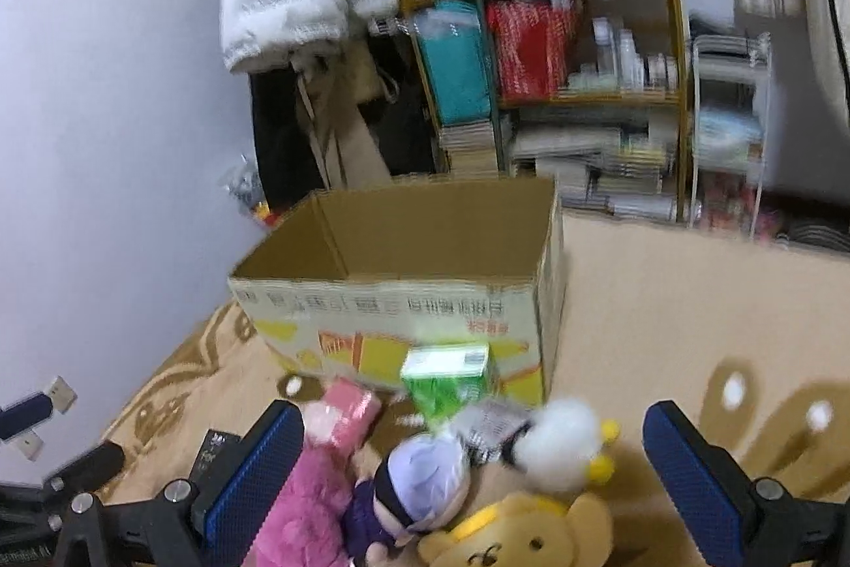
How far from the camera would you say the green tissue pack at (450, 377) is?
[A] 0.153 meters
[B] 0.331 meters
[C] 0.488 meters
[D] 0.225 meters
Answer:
D
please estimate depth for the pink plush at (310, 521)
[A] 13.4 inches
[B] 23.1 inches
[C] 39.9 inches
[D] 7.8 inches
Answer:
D
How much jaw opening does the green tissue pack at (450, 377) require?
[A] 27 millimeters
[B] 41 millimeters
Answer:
B
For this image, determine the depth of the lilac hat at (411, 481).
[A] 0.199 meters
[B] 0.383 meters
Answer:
A
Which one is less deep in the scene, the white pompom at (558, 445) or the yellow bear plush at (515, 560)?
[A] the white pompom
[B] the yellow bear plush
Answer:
B
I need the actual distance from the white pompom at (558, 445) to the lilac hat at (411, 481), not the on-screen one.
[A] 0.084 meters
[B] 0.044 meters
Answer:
A
